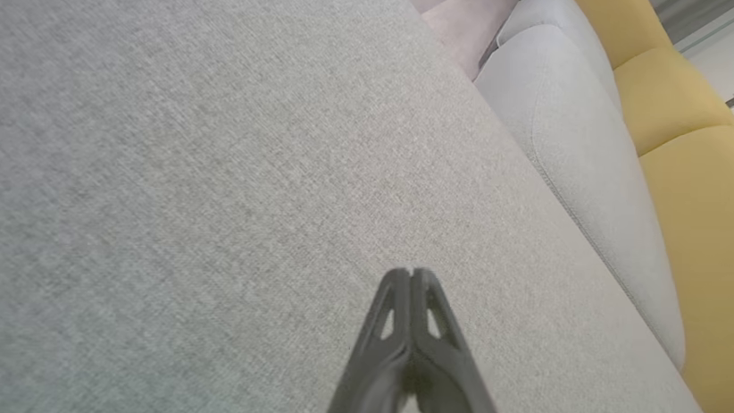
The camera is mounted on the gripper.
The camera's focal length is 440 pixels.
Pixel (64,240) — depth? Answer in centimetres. Approximately 12.9 centimetres
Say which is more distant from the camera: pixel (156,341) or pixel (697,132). Pixel (697,132)
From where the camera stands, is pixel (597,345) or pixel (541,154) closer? Pixel (597,345)
